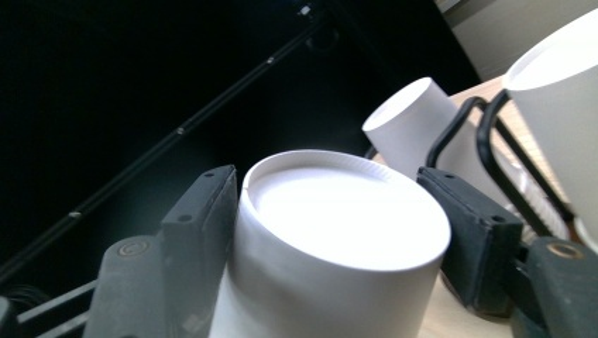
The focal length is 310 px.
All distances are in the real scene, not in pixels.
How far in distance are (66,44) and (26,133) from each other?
1.149 ft

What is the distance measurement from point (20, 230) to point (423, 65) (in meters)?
1.70

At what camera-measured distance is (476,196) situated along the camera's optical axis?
0.08 metres

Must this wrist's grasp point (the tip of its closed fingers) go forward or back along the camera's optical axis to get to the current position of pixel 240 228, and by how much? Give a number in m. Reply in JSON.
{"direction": "back", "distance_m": 0.033}

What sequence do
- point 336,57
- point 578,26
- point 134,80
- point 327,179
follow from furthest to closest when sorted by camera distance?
point 336,57, point 134,80, point 578,26, point 327,179

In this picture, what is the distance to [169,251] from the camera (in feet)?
0.22

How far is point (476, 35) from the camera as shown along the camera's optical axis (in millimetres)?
1501

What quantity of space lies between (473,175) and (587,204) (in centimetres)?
5.7

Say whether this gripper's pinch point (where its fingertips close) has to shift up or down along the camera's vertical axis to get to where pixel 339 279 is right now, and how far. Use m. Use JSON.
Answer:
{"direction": "down", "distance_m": 0.018}

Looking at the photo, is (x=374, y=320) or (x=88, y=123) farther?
(x=88, y=123)

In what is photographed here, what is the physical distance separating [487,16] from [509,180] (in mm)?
1646

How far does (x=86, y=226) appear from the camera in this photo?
1.13m

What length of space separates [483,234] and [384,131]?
128mm

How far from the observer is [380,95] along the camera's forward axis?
1.64 metres

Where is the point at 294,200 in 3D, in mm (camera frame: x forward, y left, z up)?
(91, 1, -10)

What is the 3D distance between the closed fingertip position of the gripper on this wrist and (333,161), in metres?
0.01

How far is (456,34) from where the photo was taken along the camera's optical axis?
155.4cm

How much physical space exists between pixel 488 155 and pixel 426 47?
1.38 metres

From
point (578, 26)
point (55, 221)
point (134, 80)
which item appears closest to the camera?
point (578, 26)

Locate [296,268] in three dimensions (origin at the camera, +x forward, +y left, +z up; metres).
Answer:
(0.069, 0.000, -0.022)

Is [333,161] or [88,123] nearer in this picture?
[333,161]

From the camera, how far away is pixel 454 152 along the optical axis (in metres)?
0.18

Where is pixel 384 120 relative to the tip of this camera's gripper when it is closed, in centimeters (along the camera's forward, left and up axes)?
(7.9, -4.5, 3.7)

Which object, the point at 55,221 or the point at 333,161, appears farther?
the point at 55,221

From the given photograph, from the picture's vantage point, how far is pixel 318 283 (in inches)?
2.66

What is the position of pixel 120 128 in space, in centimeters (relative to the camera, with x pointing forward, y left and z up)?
(117.6, 68.5, 15.3)

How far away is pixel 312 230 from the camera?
82 mm
